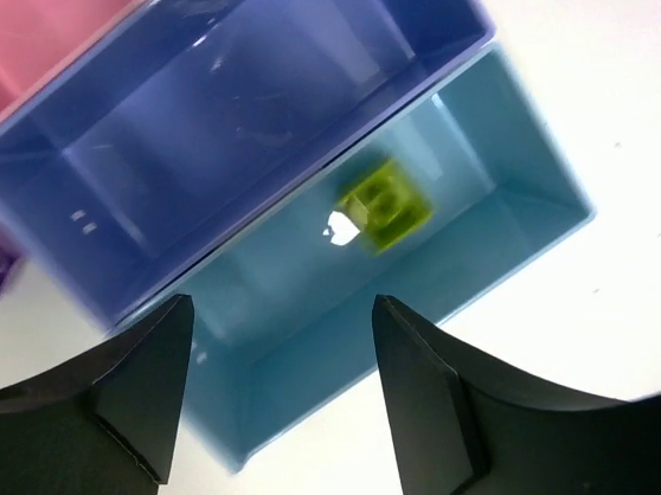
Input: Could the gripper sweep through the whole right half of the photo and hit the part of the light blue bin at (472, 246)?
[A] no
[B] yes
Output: [B] yes
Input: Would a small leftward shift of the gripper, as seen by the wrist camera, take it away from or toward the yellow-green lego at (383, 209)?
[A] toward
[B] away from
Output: [B] away from
